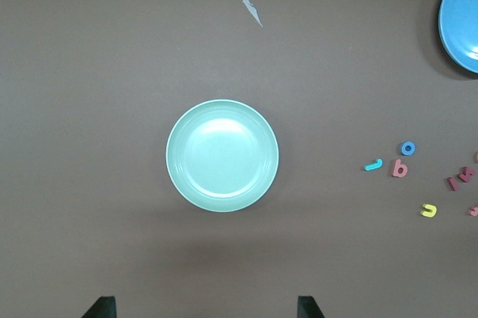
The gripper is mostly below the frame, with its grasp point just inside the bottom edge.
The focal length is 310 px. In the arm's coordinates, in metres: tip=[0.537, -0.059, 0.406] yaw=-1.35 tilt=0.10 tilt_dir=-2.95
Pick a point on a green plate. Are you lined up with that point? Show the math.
Green plate: at (221, 145)
Spot straight below the gripper: (222, 179)
Gap right in the picture ≈ 0.000 m
Gap up in the picture ≈ 0.060 m
Picture right, in the arm's axes = (cos(yaw), sin(yaw)) = (cos(-1.35), sin(-1.35)) = (0.219, -0.976)
Picture up, in the arm's axes = (-sin(yaw), cos(yaw)) = (0.976, 0.219)
Move = gap right · picture right + gap up · picture up = 0.000 · (0.219, -0.976) + 0.060 · (0.976, 0.219) = (0.059, 0.013) m
Goal = tip + move = (0.537, -0.059) + (0.059, 0.013) = (0.596, -0.046) m
Distance to move = √(0.059² + 0.013²) = 0.060 m
Lined up (within 0.02 m)? 0.060 ≥ 0.02, so no
